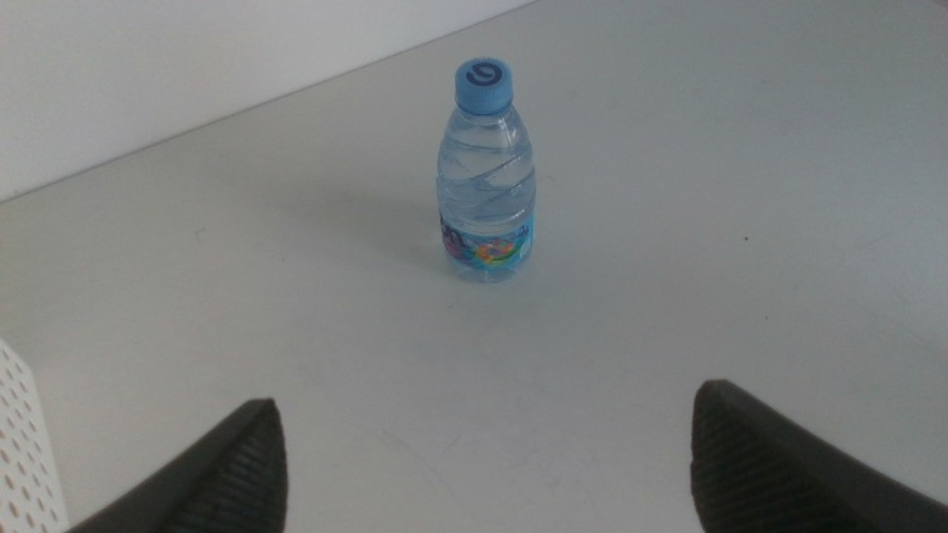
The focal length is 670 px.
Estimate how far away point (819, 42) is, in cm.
62.2
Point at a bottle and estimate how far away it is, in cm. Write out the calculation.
Location: (488, 176)
Endpoints: (437, 169), (533, 169)
Apparent size = 533 - 437 = 96 px
Real size: about 6.1 cm
Distance from the camera = focal length * real size / apparent size = 670 * 6.1 / 96 = 42.6 cm
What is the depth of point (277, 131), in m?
0.596
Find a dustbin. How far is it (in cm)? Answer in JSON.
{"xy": [22, 436], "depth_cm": 39.3}
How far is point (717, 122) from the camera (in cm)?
56.9
